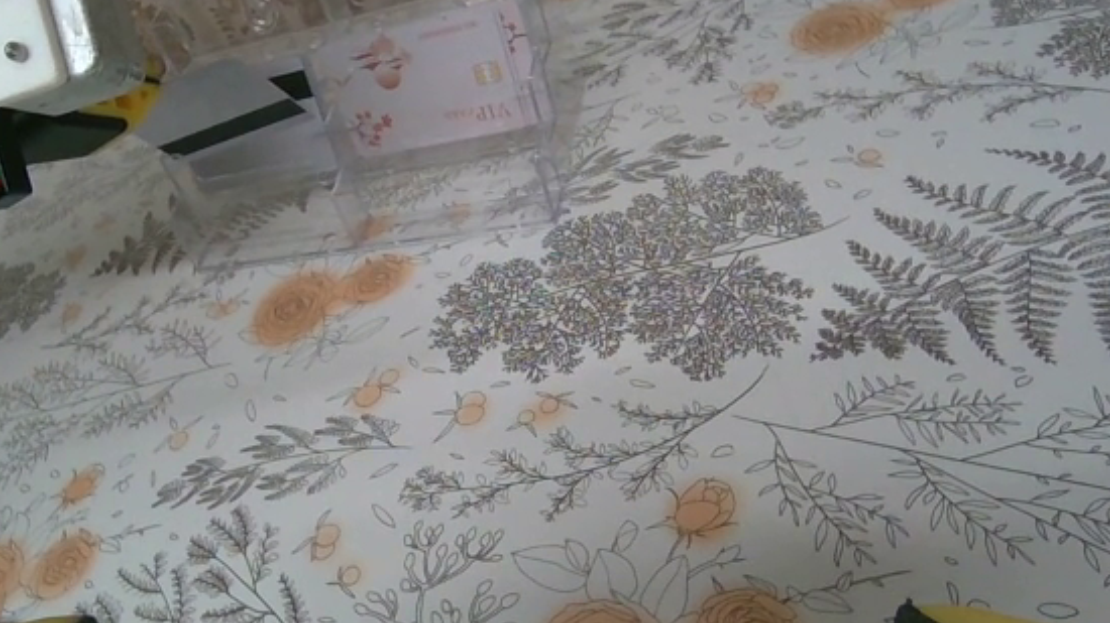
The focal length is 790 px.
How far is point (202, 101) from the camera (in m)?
0.36
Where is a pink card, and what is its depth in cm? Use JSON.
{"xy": [434, 81], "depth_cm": 34.3}
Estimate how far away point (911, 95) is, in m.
0.32
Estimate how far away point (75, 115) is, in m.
0.29
